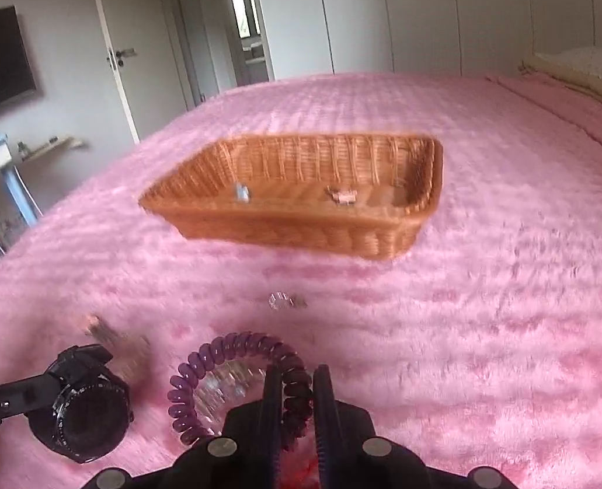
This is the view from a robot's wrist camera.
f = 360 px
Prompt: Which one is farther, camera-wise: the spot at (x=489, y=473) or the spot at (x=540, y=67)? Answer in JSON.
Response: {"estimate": "spot at (x=540, y=67)"}

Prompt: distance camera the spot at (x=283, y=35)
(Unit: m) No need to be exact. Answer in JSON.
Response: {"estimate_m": 1.9}

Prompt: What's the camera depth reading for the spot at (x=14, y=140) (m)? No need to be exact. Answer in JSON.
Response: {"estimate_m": 1.4}

